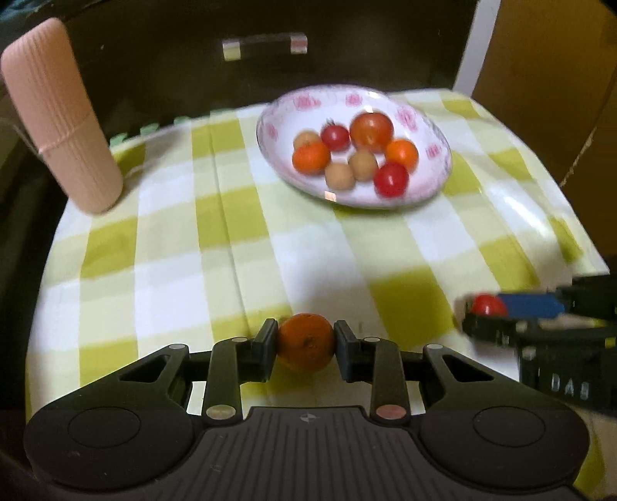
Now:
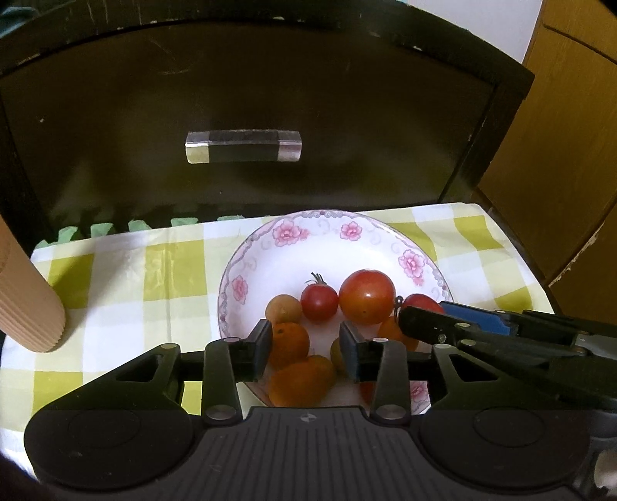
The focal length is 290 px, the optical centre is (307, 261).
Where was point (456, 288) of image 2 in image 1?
[449, 142]
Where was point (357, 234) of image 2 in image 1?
[359, 102]
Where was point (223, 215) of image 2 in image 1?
[253, 103]
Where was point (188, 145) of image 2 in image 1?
[224, 46]
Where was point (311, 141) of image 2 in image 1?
[314, 40]
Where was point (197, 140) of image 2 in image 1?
[231, 43]
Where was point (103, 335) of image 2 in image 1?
[157, 188]
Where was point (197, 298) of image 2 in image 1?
[238, 151]
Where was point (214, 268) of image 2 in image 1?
[250, 133]
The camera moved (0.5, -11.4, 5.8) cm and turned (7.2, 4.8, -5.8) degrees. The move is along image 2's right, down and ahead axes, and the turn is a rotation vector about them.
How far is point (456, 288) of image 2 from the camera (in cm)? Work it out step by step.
In image 1: (449, 142)
Lens distortion: too large to triangulate
Depth: about 26.5 cm
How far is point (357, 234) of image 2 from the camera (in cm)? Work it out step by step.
In image 1: (359, 102)
Lens distortion: too large to triangulate
Depth: about 26.0 cm
